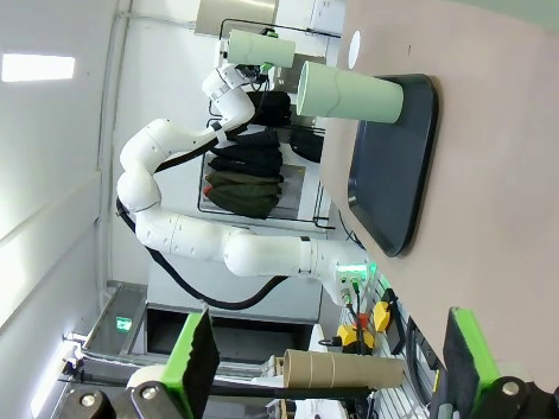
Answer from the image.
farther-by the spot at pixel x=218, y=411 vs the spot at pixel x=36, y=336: 4.1 ft
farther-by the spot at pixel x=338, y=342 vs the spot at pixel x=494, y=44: 2.2 ft
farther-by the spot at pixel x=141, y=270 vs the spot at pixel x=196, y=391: 14.9 ft
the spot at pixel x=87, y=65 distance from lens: 10.9 ft
